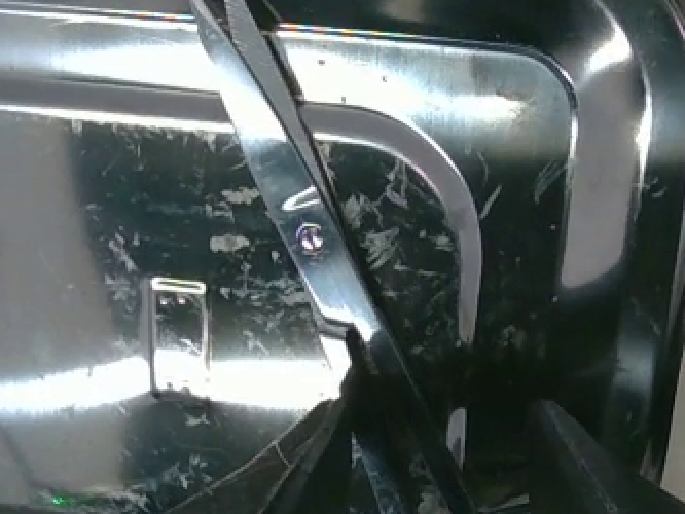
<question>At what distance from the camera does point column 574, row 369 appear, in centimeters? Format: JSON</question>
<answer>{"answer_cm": 14.3}</answer>
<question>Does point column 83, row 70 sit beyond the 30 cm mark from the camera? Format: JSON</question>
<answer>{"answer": false}</answer>
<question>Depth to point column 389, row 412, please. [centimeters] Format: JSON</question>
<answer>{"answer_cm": 15.5}</answer>
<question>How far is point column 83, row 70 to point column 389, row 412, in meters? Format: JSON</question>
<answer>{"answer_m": 0.086}</answer>
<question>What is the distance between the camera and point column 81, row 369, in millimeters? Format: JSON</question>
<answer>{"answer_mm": 173}</answer>
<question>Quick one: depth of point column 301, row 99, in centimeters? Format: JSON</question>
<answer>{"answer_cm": 14.9}</answer>
